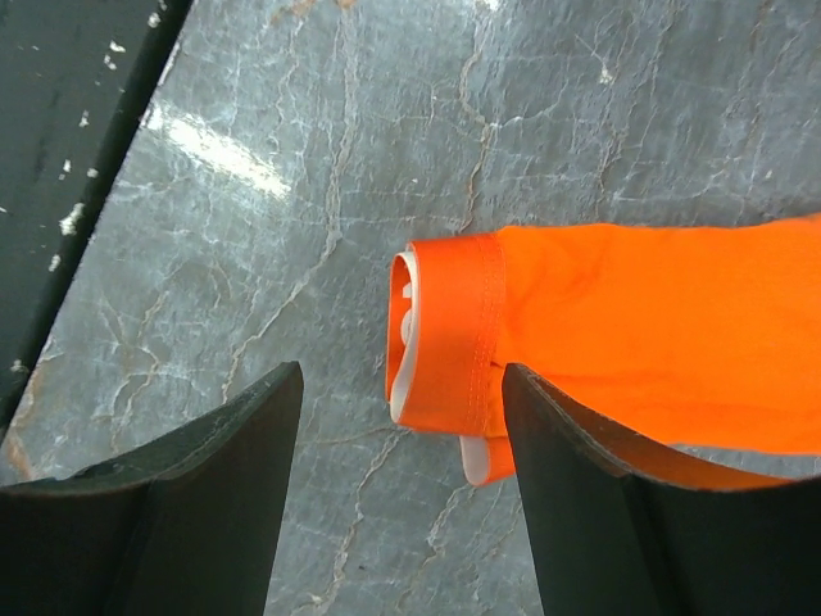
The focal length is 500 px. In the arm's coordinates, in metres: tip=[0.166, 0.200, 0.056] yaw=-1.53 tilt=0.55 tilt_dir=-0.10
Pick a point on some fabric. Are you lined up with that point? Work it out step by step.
Fabric: at (683, 333)
Where the gripper would land: (399, 366)
Gap right in the picture: about 0.101 m
Gap up in the picture: about 0.004 m
Picture right, in the arm's axes = (cos(yaw), sin(yaw)) = (cos(-1.53), sin(-1.53)) = (0.041, -0.999)
Picture up, in the arm's axes = (-sin(yaw), cos(yaw)) = (0.999, 0.041)
Move = gap right * picture right + gap up * picture up = 0.101 * (0.041, -0.999) + 0.004 * (0.999, 0.041) = (0.008, -0.101) m
New position = tip + move = (0.166, 0.200) + (0.008, -0.101) = (0.174, 0.099) m
Length of the move = sqrt(0.008^2 + (-0.101)^2) = 0.101 m
Lined up (within 0.02 m)? 0.101 >= 0.02, so no
